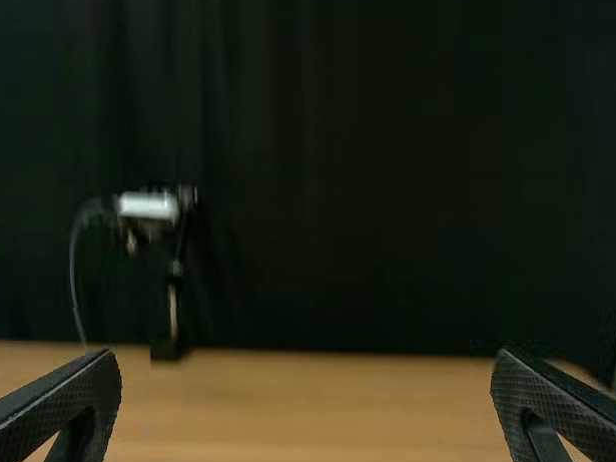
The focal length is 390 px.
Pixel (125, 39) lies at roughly 27 inches from the camera.
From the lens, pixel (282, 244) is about 29 inches away.
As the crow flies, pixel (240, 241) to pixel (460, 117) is 18 inches.
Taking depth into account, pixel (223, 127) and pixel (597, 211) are 28 inches apart.
